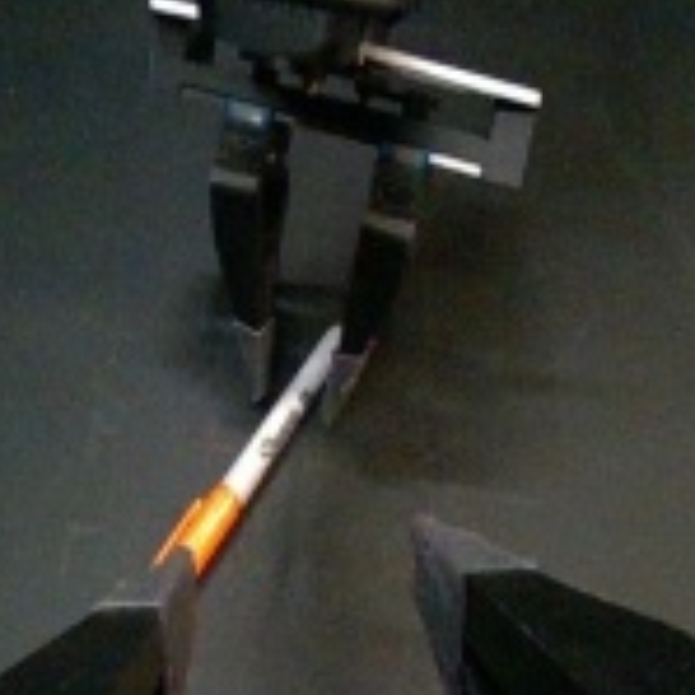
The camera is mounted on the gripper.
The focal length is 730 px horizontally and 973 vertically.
* **camera-nearest of pixel (221, 16) and pixel (240, 282):** pixel (221, 16)
* **pixel (655, 240) camera depth (m):** 0.395
* **pixel (151, 328) range from camera (m):** 0.339
* **shallower of pixel (100, 562) and pixel (557, 431):** pixel (100, 562)
